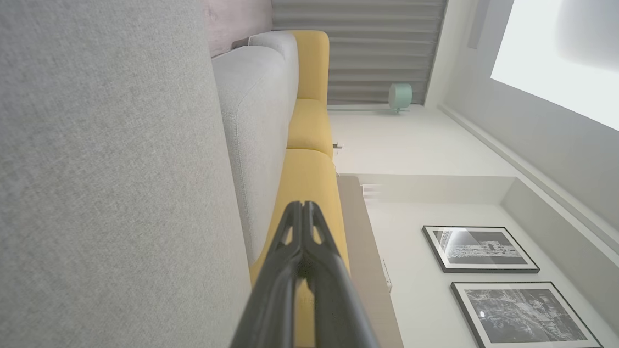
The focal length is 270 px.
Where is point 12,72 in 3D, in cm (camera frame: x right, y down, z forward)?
(-12.8, -4.5, 10.7)

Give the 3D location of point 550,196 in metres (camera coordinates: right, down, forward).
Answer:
(1.764, 0.166, 1.952)

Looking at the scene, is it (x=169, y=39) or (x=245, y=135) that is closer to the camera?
(x=169, y=39)

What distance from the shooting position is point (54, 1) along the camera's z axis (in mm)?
125

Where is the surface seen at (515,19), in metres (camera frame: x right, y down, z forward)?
(1.933, -1.455, 2.543)

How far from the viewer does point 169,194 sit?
0.752 feet

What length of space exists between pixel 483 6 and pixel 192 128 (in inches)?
154.76

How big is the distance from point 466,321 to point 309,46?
2.658 metres

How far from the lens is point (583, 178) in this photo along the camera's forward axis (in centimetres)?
187.2

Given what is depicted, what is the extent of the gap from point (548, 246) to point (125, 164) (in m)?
2.467

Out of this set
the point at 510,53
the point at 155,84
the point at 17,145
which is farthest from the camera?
the point at 510,53

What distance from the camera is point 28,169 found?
11.4 centimetres

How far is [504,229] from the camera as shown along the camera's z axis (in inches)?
79.84

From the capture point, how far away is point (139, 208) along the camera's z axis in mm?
190

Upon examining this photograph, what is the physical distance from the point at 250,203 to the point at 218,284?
41.4 cm

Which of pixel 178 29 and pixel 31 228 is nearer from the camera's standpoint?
pixel 31 228

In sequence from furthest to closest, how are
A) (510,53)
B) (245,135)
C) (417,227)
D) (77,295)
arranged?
(510,53) → (417,227) → (245,135) → (77,295)

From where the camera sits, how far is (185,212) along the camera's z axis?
256 mm

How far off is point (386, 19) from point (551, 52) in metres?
1.852

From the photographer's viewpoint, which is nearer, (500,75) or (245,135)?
(245,135)

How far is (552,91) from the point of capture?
2130 millimetres

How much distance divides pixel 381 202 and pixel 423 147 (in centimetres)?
78.7

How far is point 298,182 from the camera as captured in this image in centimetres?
145.1
